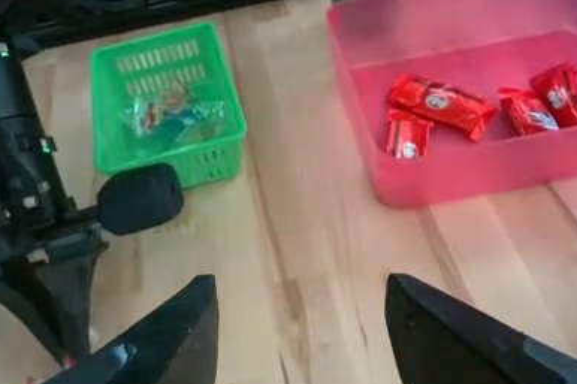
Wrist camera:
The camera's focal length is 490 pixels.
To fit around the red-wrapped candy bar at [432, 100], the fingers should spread 1.3 inches.
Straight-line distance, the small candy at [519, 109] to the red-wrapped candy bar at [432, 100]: 2.6 inches.
